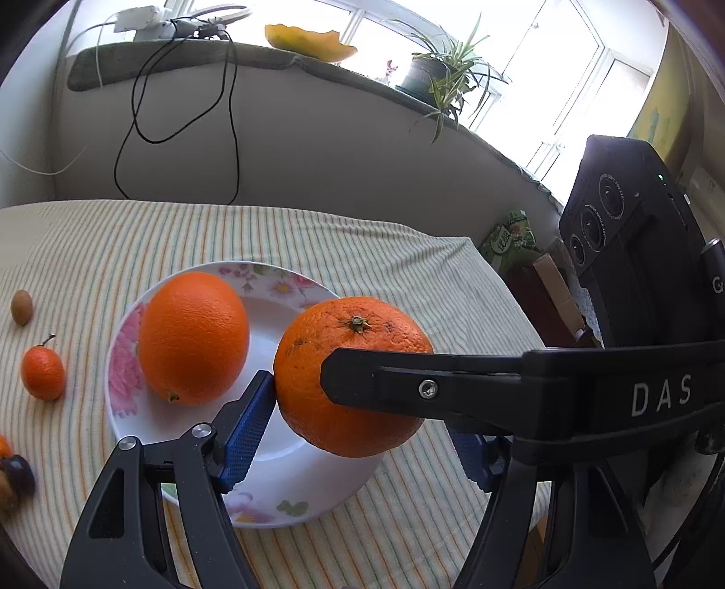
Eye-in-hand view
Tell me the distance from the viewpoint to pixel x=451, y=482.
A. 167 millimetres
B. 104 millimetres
A
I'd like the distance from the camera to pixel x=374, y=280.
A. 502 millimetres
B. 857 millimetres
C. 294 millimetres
C
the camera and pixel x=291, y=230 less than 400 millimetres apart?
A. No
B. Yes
B
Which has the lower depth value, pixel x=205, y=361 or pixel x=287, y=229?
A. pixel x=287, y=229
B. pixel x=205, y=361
B
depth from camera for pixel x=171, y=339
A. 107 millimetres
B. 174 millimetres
A
